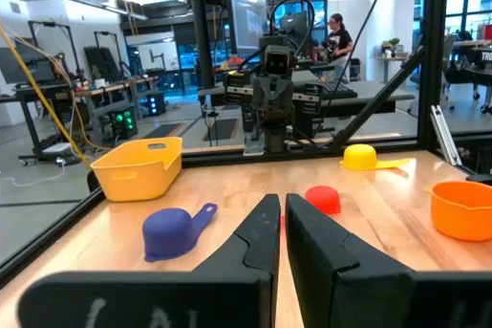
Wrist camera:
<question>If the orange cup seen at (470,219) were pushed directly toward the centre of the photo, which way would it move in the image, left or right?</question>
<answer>left</answer>
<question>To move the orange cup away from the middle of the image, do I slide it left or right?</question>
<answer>right</answer>
